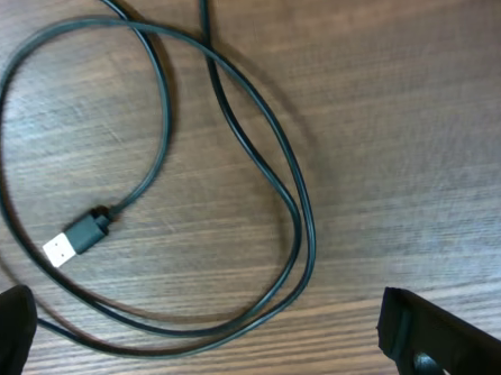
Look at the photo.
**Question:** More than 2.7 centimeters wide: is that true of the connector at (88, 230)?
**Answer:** no

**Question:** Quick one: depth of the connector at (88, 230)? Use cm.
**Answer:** 16.6 centimeters

